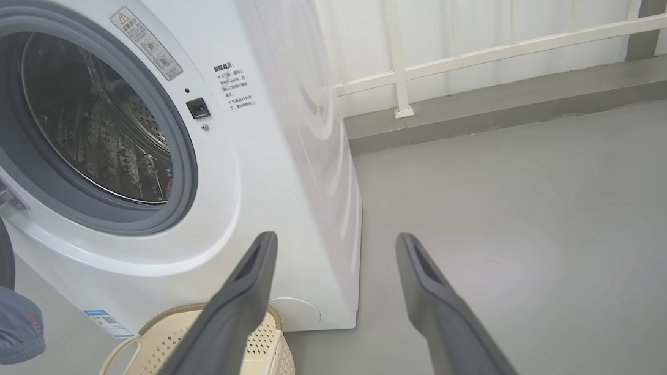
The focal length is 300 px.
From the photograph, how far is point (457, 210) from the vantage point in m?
0.807

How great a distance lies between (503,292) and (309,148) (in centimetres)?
46.9

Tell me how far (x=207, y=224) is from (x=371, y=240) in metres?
0.453

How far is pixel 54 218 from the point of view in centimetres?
48.9

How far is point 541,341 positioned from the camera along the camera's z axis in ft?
1.554

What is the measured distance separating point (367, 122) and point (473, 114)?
416 millimetres

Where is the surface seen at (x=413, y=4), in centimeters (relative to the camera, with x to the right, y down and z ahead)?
(28.0, -64.7, 112.0)

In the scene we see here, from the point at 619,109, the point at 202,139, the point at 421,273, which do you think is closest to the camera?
the point at 421,273

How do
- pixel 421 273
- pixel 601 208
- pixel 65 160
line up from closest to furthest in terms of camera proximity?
pixel 421 273, pixel 65 160, pixel 601 208

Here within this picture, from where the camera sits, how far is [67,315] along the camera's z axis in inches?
32.82

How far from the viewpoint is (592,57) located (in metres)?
1.197

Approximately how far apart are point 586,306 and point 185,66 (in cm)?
71.8

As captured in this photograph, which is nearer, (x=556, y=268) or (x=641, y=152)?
(x=556, y=268)

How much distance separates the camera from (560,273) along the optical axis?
573 mm

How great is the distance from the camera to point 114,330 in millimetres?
646

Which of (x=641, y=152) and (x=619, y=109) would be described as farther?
(x=619, y=109)

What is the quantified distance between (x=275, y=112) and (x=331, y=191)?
0.221 m

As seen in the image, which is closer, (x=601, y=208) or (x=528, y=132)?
(x=601, y=208)

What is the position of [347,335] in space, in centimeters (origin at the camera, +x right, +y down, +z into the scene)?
(2.6, 29.3, 56.7)

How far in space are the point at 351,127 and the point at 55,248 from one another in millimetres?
1058

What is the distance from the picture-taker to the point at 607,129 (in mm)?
950

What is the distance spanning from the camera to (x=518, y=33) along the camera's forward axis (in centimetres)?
112.7

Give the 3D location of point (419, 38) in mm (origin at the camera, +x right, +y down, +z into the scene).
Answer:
(317, -556, 1175)
